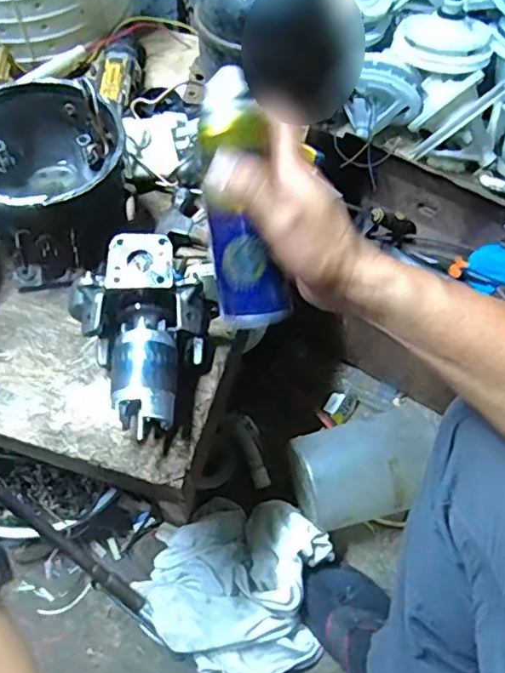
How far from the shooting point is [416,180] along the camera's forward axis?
918 mm

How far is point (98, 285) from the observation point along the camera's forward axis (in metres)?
0.513

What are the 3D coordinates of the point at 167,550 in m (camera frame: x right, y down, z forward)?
(-0.115, 0.290, 0.800)

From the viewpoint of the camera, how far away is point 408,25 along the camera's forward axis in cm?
90.6

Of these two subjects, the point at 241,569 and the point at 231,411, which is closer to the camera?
the point at 241,569

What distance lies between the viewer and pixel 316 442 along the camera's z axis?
792 mm

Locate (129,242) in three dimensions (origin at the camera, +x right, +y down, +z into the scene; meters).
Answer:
(-0.111, -0.086, 0.530)

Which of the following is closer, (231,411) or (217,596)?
(217,596)

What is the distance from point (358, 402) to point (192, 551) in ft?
1.098

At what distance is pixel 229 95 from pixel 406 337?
0.196 meters

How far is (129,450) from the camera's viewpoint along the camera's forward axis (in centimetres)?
55.8

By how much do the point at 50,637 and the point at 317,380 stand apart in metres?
0.531

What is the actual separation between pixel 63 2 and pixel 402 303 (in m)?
0.645

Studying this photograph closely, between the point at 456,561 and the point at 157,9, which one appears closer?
the point at 456,561

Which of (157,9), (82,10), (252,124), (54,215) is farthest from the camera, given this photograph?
(157,9)

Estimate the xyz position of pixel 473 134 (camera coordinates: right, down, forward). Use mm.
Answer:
(325, -297, 875)

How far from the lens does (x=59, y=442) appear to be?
1.827 ft

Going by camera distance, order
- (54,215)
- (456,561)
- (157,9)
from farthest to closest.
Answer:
(157,9) > (54,215) > (456,561)

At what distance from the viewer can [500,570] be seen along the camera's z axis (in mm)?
443

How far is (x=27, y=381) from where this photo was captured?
1.932 ft

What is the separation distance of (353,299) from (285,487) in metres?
0.533

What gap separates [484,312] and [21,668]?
32.3 centimetres

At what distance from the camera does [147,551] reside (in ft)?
2.665
